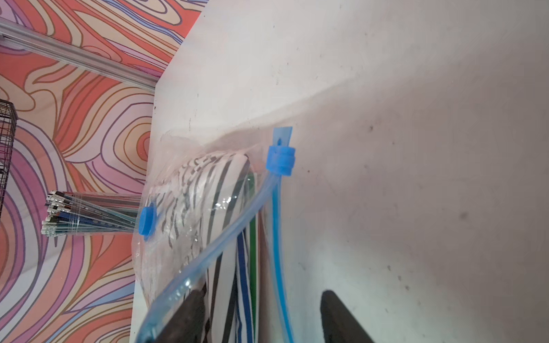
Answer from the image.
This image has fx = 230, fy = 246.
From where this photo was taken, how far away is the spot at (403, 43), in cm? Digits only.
13.9
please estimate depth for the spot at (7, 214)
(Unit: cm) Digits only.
47.6
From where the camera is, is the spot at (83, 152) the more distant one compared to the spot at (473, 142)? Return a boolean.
true
